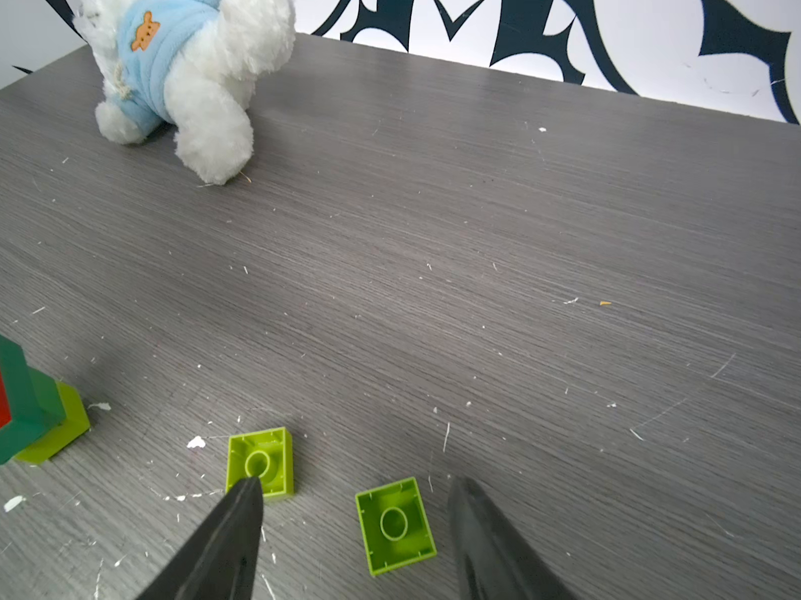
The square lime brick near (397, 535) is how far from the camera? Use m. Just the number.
0.160

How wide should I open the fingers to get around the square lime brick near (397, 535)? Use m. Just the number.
0.031

